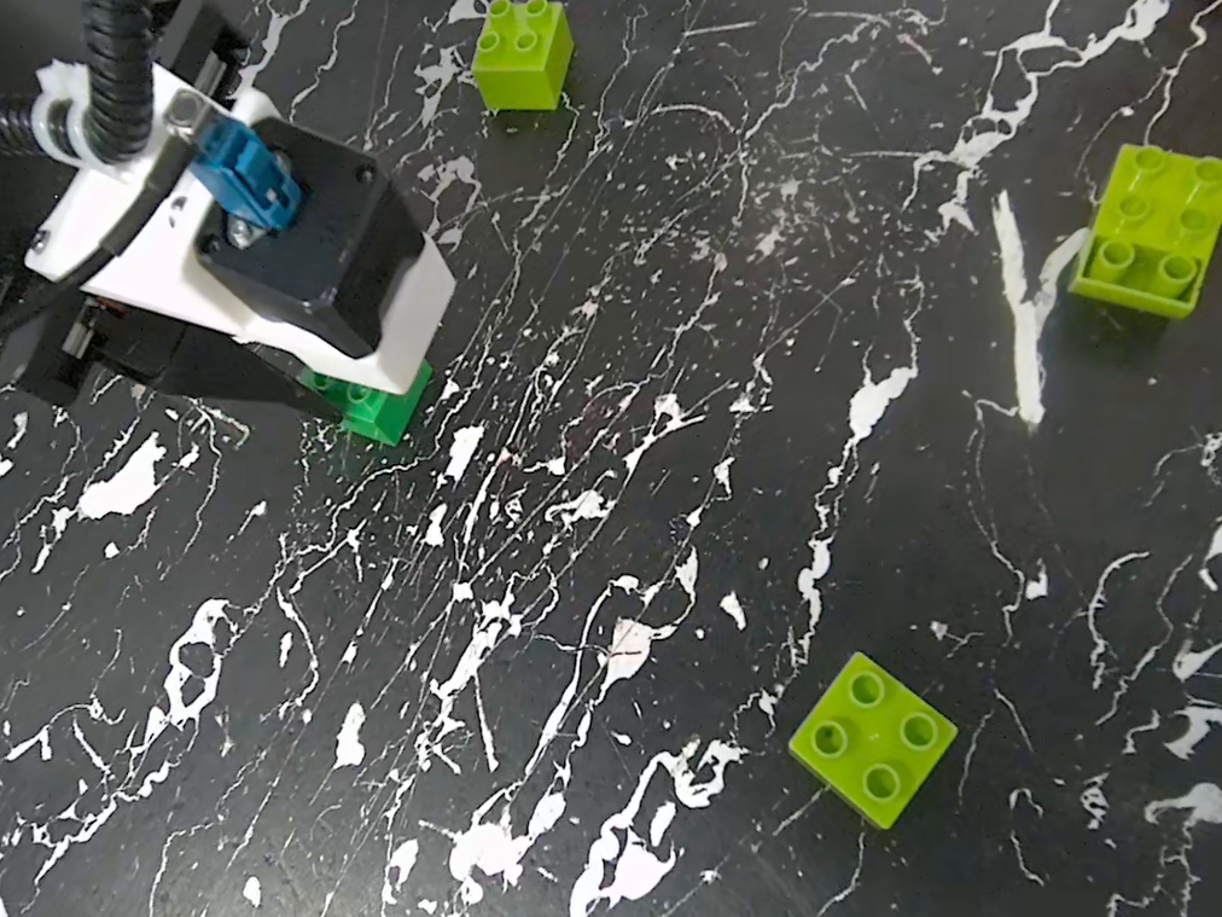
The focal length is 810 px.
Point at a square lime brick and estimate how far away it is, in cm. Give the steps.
Location: (868, 737)
Edge pixels: (835, 789), (910, 691)
Size in the image = √((910 - 835)² + (789 - 691)²) = 123 px
Actual size ≈ 3.2 cm
Distance = focal length × actual size / size in the image = 810 × 3.2 / 123 = 21.1 cm
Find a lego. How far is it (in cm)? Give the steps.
Location: (1158, 209)
Edge pixels: (1129, 307), (1178, 154)
Size in the image = √((1178 - 1129)² + (307 - 154)²) = 161 px
Actual size ≈ 5.0 cm
Distance = focal length × actual size / size in the image = 810 × 5.0 / 161 = 25.2 cm
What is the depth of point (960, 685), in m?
0.235
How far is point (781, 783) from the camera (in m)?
0.239
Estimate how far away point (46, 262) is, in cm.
18.1
